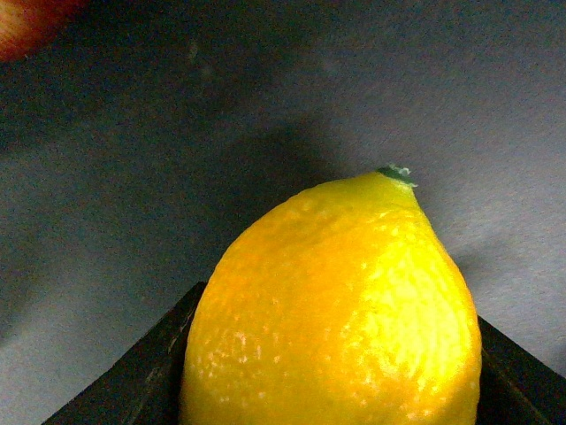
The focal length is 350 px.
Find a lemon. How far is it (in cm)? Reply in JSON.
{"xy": [332, 310], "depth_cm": 5.8}
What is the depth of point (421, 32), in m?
0.120
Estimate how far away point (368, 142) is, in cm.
12.4
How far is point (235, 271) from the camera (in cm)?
6.8
